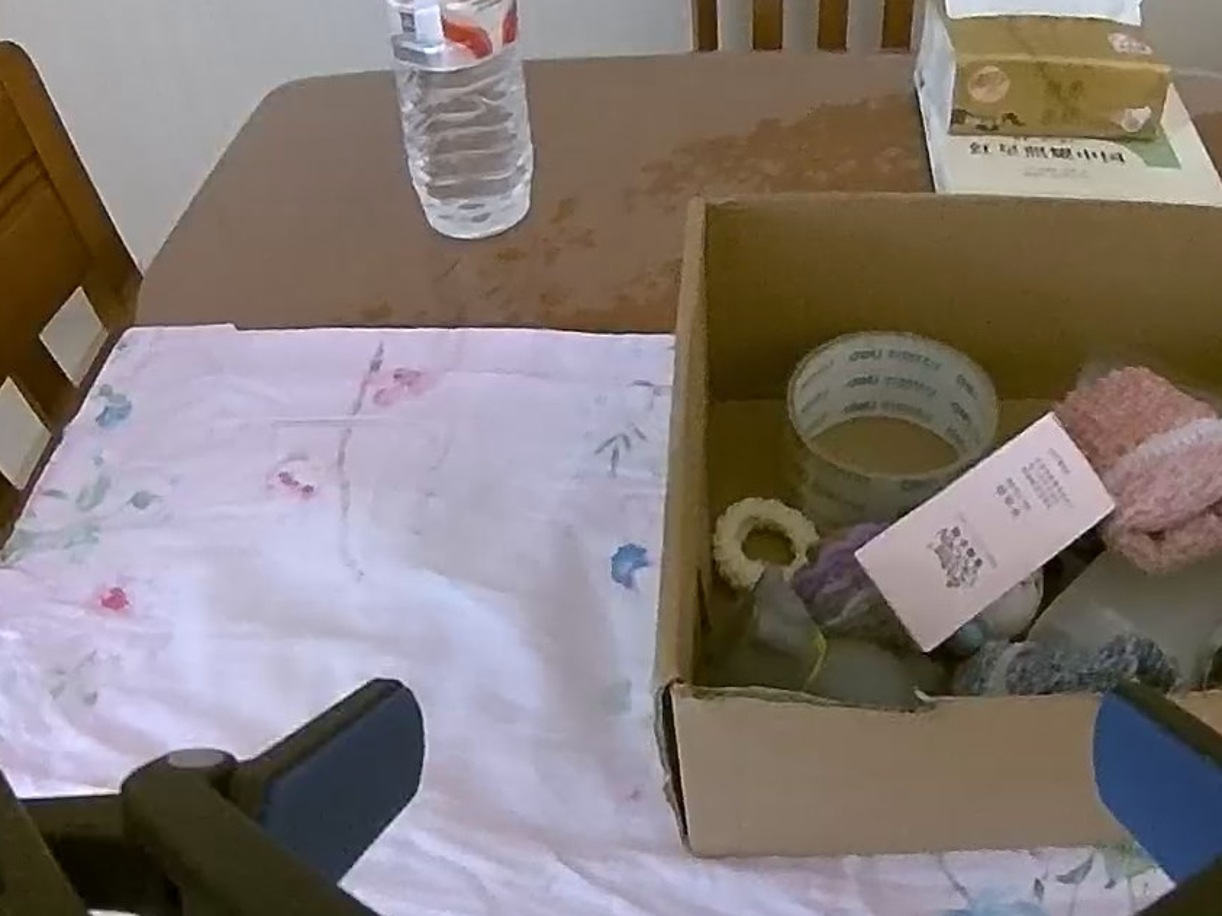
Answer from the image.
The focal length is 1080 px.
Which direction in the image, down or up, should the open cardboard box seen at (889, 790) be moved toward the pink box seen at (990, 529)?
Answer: up
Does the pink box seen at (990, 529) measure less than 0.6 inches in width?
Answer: no
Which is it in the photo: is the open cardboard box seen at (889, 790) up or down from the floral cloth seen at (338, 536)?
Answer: down
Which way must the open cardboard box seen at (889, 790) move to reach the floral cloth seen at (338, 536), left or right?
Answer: left
